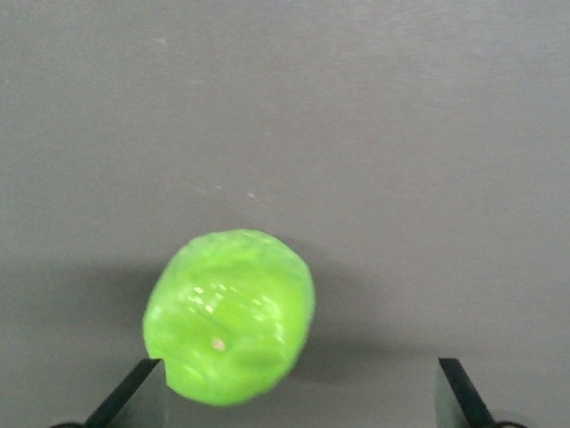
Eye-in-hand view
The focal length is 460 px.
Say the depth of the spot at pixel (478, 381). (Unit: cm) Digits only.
25.2

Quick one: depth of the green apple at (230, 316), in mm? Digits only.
180

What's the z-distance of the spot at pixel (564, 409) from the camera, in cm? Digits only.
25.3

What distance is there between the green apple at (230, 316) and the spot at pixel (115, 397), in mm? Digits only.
59

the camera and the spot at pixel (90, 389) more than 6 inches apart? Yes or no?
Yes.

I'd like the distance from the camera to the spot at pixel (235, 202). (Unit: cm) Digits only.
24.0

